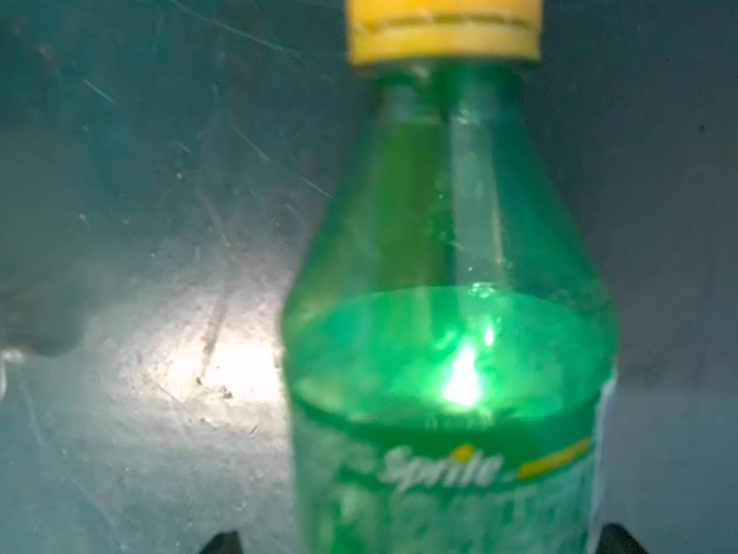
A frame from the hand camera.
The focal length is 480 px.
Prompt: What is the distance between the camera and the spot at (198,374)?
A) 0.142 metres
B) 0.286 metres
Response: A

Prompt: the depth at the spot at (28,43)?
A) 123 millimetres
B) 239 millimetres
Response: A

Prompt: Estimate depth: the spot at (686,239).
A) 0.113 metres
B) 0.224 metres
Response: A

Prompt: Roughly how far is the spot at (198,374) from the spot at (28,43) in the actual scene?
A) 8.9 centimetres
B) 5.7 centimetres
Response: A

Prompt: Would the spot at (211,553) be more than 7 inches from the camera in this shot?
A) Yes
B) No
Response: B

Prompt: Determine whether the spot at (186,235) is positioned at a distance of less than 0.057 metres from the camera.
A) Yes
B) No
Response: B

